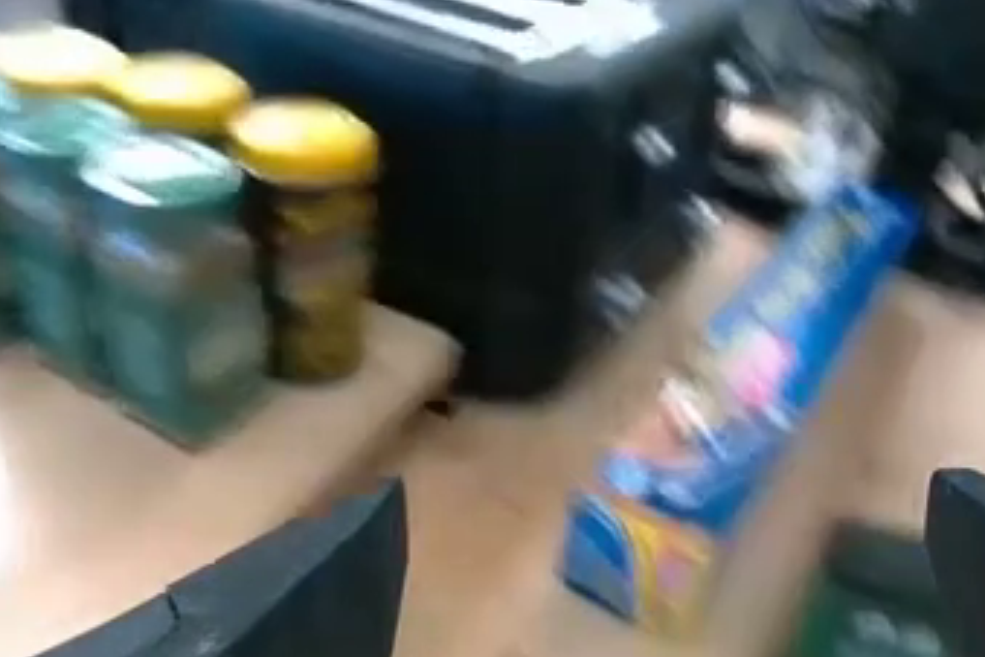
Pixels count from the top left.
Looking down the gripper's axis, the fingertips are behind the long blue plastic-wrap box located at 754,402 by 28.5 cm.
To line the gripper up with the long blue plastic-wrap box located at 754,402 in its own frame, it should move 6.9 cm to the right and 10.7 cm down.
